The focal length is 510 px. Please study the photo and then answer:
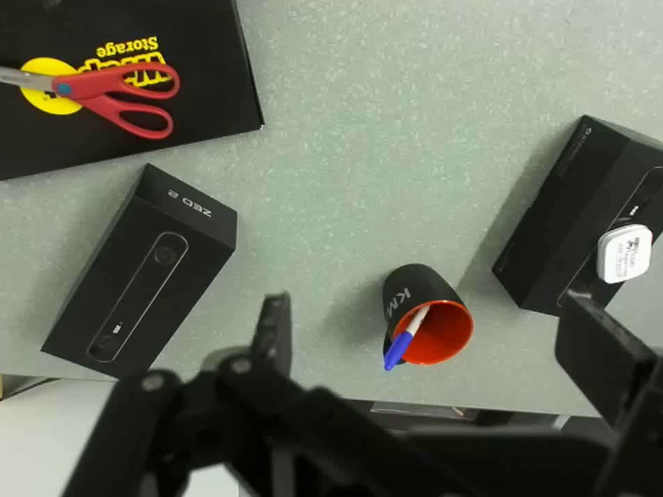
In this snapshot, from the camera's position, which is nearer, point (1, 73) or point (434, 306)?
point (1, 73)

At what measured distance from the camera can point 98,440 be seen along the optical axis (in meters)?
0.091

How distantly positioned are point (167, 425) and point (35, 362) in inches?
23.66

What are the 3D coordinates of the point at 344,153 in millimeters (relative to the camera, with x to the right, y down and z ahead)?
(13, -97, 516)

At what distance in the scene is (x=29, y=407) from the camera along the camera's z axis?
0.892m

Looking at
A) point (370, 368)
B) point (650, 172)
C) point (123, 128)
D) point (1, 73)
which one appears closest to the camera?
point (1, 73)

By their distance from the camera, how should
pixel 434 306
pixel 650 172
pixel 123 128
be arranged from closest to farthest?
1. pixel 123 128
2. pixel 650 172
3. pixel 434 306

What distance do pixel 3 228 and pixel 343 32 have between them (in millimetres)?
385

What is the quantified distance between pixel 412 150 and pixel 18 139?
1.204ft

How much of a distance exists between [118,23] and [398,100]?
0.254 m

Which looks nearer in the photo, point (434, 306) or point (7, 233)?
point (7, 233)

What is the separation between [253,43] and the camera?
44.7cm

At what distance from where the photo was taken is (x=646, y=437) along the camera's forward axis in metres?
0.086

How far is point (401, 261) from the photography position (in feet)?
1.961

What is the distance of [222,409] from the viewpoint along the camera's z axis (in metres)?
0.111

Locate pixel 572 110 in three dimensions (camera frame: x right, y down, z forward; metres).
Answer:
(0.248, -0.142, 0.525)

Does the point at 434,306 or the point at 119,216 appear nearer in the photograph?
the point at 119,216

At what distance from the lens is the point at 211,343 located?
618 mm

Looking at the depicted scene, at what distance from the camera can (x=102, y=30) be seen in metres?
0.392

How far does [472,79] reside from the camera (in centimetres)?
49.3

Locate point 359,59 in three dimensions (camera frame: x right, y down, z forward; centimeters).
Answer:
(2.6, -17.5, 46.7)

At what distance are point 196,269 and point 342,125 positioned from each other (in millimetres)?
199

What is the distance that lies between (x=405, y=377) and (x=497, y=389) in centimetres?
15.0
